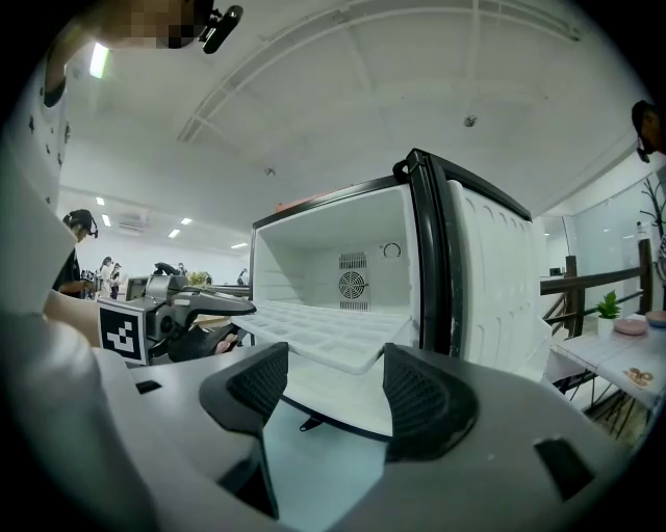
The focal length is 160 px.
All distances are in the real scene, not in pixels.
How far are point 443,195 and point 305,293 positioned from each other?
1.537 ft

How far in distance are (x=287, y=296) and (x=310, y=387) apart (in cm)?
25.6

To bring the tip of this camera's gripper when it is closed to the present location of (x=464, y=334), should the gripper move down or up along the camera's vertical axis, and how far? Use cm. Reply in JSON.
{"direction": "down", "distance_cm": 2.2}

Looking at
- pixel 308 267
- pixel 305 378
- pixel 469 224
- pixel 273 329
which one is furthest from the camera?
pixel 308 267

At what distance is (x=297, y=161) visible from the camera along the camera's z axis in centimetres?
226.4

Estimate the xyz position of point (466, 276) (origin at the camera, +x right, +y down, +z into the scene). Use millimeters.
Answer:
(144, 12, 142)

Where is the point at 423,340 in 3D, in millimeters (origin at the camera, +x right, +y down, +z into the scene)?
(110, 93, 170)

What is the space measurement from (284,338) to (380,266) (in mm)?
355

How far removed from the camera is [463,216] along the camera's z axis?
0.146 metres

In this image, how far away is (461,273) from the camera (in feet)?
0.465

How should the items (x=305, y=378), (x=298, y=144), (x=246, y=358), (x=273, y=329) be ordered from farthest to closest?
(x=298, y=144), (x=305, y=378), (x=273, y=329), (x=246, y=358)

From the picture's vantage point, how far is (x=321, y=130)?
1755 mm

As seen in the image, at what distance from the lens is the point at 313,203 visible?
0.957ft

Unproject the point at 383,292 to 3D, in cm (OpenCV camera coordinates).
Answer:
(13.1, 7.2, 40.7)

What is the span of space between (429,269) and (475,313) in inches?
2.86

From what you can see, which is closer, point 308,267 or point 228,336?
point 228,336

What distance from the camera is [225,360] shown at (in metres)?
0.060

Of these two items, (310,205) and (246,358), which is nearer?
(246,358)

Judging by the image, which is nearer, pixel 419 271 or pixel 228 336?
pixel 228 336

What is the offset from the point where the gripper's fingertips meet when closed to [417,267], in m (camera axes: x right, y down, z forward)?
(0.116, -0.051, 0.085)

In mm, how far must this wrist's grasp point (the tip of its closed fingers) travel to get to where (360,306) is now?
345

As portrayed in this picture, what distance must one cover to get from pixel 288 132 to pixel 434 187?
8.224 feet

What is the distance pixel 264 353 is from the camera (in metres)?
0.073

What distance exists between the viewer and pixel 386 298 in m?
0.402

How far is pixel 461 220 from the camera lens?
0.483 ft

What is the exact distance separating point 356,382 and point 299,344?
0.341 m

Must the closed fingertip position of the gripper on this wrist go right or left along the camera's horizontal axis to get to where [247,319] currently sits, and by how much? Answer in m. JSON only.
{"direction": "left", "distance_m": 0.101}
